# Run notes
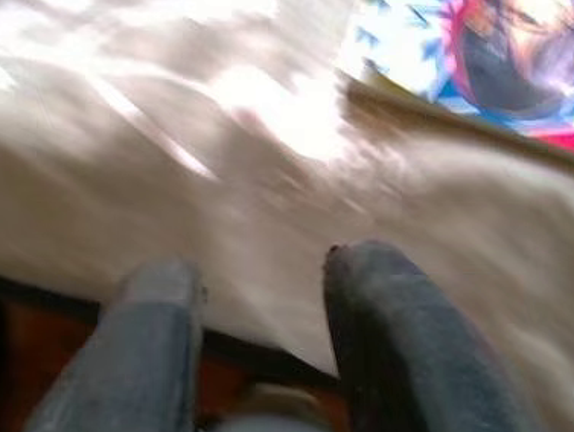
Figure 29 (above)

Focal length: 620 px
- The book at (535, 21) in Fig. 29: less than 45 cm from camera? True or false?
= True.
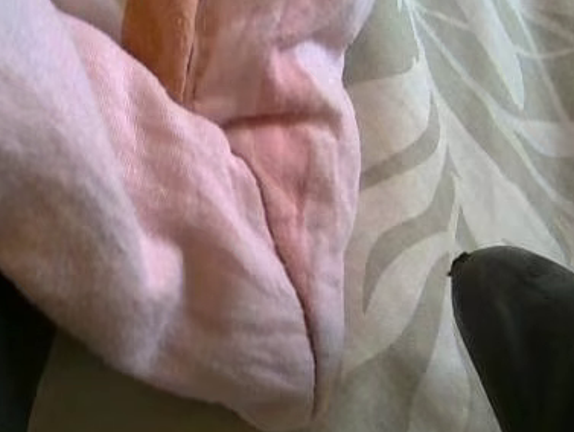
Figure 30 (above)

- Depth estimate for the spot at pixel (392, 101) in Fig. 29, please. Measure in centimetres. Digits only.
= 22.1
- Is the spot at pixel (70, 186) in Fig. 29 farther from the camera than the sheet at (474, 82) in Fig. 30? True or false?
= True.
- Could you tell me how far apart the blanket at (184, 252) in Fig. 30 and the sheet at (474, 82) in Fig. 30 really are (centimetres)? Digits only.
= 10.1
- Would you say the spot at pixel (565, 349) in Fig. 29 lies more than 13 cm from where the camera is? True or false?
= True.
